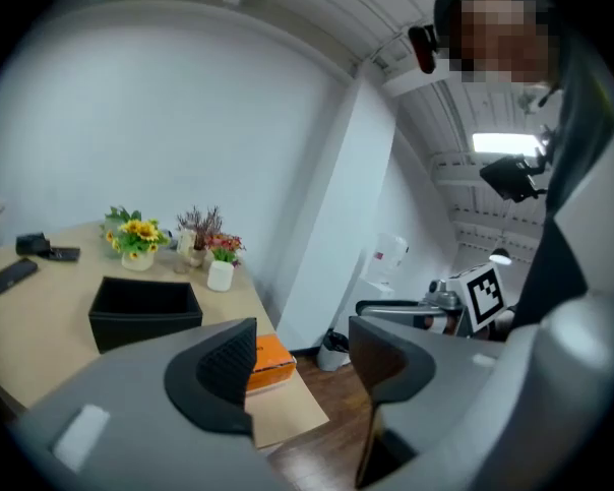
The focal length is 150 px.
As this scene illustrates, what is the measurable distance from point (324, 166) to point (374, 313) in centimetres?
115.2

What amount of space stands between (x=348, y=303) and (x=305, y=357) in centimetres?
64.9

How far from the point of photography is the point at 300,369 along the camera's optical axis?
1.041 metres

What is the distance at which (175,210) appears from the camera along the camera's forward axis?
0.765m

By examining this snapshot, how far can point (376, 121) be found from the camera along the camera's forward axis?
1.116 metres

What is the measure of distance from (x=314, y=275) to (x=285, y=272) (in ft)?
0.730

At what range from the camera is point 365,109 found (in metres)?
1.035

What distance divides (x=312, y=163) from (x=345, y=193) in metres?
0.389

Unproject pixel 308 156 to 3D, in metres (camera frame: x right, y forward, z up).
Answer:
(0.014, 1.137, 0.723)

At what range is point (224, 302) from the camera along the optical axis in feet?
1.485

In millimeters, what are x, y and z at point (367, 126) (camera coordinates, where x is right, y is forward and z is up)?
(518, 1071, 1015)

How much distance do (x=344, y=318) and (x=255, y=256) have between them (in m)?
1.045

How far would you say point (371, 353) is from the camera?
0.064 m

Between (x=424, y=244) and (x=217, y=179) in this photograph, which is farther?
(x=424, y=244)

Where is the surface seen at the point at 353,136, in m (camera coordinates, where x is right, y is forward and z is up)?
(0.359, 1.019, 0.842)

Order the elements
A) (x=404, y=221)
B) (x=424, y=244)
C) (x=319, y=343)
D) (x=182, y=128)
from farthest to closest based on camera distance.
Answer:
(x=424, y=244), (x=404, y=221), (x=319, y=343), (x=182, y=128)

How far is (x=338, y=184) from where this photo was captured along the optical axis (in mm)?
1022

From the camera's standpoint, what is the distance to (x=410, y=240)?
2.199 metres

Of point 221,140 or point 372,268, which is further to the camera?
point 372,268

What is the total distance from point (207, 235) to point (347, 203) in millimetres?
916

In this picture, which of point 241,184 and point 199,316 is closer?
point 199,316

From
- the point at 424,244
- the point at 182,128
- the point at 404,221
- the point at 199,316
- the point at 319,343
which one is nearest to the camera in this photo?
the point at 199,316

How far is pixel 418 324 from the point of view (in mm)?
144
